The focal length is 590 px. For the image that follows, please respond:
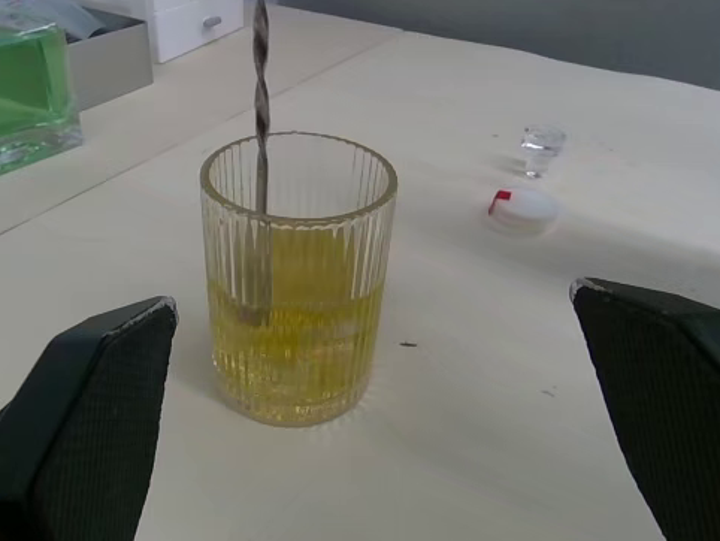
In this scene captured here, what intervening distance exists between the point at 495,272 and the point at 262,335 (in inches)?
6.37

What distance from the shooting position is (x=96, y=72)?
0.459 m

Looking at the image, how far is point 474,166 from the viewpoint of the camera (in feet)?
1.435

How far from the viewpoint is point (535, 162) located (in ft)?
1.405

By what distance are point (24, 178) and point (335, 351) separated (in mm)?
281

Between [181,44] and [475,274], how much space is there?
0.419 metres

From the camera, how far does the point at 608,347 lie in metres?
0.093

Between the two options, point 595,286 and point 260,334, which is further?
point 260,334

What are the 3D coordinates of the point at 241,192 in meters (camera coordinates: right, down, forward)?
(-0.046, -0.030, 0.223)

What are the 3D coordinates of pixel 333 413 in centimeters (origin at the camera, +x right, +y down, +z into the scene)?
(-1.1, 5.6, 23.5)

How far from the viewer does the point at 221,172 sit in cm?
21.5

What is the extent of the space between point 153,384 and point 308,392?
14.1 centimetres

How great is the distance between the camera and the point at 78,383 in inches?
2.56

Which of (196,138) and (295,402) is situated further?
(196,138)

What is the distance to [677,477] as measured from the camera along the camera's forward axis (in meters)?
0.077

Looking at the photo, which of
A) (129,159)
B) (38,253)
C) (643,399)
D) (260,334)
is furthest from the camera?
(129,159)

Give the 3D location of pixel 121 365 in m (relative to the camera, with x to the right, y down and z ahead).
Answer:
(-0.031, 0.012, 0.075)

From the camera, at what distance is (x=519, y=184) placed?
41.8cm

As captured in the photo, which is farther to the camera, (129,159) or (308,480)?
(129,159)

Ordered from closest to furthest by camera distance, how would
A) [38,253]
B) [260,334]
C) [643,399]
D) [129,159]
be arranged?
[643,399] → [260,334] → [38,253] → [129,159]

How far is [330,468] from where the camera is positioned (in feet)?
0.724

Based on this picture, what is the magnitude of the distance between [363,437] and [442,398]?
41mm

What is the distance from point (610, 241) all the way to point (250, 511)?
270 mm
